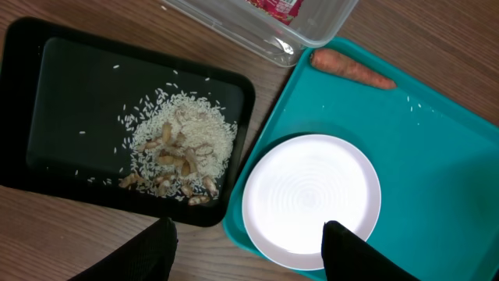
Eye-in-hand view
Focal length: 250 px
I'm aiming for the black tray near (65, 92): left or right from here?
Left.
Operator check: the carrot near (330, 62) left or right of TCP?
Right.
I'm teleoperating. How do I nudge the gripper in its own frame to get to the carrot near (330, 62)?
Right by 3.8 inches; up by 1.0 inches; forward by 9.6 inches.
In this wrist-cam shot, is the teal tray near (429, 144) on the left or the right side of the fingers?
Right.
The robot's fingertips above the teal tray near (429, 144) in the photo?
No.
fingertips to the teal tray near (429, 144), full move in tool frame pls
Right by 10.0 inches; down by 3.5 inches; forward by 9.8 inches.
